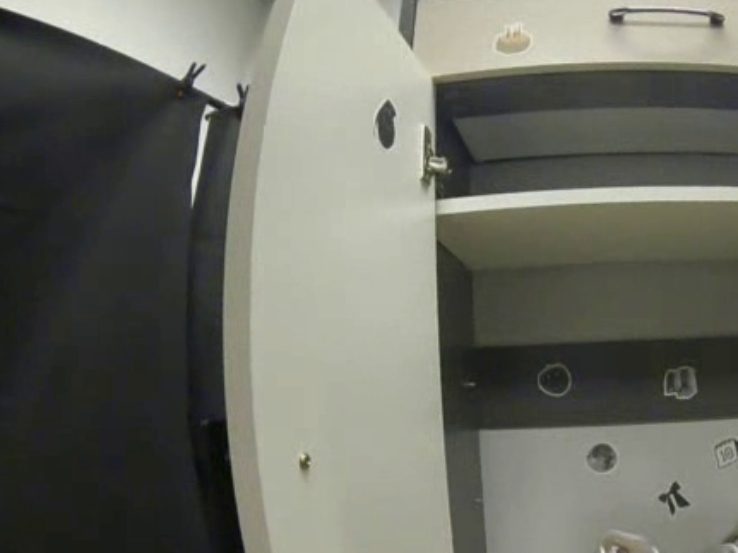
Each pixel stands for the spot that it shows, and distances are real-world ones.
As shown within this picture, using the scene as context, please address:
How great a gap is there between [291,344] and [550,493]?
1.740ft

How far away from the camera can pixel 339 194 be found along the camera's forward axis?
29.9cm

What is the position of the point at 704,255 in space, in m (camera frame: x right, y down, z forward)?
(0.400, -0.046, 0.580)

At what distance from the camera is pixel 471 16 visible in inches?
19.81

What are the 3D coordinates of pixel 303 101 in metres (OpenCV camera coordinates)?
(-0.037, -0.100, 0.264)

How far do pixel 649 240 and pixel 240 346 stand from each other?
1.576 feet

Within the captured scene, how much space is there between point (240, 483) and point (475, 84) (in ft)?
1.473

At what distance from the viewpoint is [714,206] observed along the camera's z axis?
1.314ft

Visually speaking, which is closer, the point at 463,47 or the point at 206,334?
the point at 463,47

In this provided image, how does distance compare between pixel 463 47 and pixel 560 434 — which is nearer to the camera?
pixel 463 47

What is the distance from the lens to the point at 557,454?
619 millimetres

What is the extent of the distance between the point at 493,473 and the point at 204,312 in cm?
72.6

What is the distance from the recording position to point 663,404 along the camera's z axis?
588 mm

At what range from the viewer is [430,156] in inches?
18.55

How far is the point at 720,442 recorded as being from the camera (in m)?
0.549

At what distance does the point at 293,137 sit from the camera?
25.4 cm

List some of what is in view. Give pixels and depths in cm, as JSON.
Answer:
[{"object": "shoe cabinet", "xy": [658, 225], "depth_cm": 47.3}, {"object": "closed drawer", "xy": [658, 28], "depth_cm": 42.7}]
